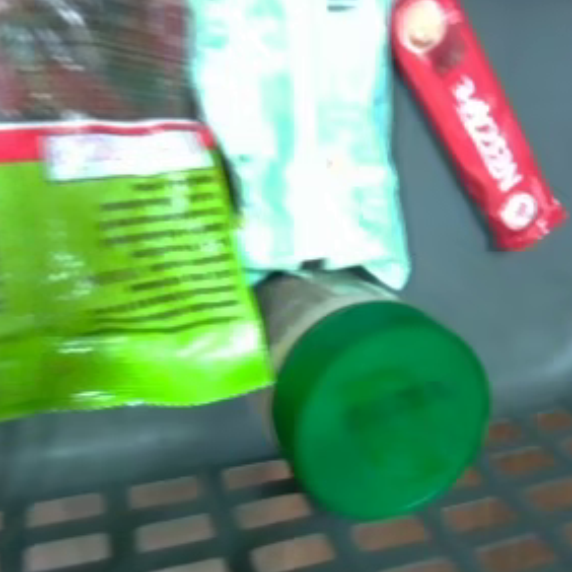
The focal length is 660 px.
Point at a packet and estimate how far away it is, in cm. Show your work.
Position in the image: (441, 55)
Endpoints: (438, 133), (506, 98)
Span in the image = √((506 − 438)² + (133 − 98)²) = 76 px
Physical span ≈ 3.0 cm
Distance = focal length × physical span / span in the image = 660 × 3.0 / 76 = 26.1 cm
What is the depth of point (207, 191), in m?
0.201
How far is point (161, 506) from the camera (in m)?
0.240
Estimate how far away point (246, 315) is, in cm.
21.0
